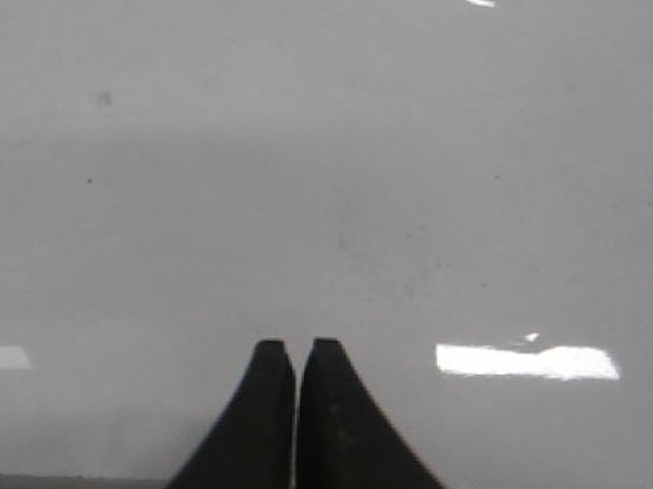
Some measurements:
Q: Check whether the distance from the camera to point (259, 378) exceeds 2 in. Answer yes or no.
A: Yes
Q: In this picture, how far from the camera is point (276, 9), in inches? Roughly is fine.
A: Roughly 7 in.
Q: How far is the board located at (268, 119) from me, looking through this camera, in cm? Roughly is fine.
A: Maybe 18 cm.
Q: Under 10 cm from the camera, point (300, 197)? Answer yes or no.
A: No
